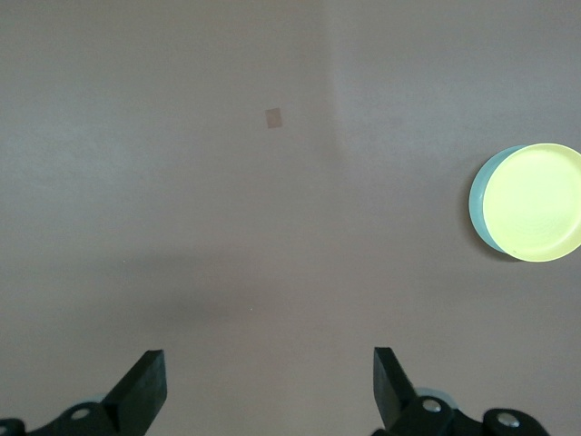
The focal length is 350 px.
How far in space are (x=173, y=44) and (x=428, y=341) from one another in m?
0.644

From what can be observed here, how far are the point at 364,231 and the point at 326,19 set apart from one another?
33.9cm

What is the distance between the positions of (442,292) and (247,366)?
1.176 ft

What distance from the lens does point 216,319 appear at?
599mm

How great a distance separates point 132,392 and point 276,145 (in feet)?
1.584

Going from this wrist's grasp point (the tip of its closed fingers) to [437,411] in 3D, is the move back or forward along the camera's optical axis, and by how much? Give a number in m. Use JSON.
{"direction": "back", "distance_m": 0.064}

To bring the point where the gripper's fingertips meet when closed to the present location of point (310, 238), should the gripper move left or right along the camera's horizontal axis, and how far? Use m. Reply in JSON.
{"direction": "right", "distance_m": 0.039}

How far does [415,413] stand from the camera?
0.100m

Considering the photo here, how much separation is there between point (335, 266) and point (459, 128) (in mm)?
301

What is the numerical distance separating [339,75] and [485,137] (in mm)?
257

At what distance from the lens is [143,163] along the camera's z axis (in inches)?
22.43

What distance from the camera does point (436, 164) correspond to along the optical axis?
0.570 metres

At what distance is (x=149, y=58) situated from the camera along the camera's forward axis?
55.1 centimetres

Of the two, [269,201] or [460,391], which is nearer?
[269,201]

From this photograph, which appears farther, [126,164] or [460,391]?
[460,391]

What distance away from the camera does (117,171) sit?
57.1 centimetres

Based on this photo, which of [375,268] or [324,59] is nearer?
[324,59]

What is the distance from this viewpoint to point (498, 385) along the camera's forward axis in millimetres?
613

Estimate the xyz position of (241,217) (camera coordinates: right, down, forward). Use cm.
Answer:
(-8.6, -0.7, 57.9)

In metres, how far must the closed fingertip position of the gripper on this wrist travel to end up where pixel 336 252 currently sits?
0.430

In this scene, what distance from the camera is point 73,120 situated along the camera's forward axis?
562 mm

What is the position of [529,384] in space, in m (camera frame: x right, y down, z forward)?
(0.415, 0.286, 0.613)

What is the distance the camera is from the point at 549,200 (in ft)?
1.847

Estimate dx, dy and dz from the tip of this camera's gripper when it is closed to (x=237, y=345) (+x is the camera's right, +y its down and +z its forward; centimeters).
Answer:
(-8.6, 15.1, 44.0)

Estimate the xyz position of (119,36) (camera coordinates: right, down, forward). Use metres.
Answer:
(-0.273, -0.291, 0.548)
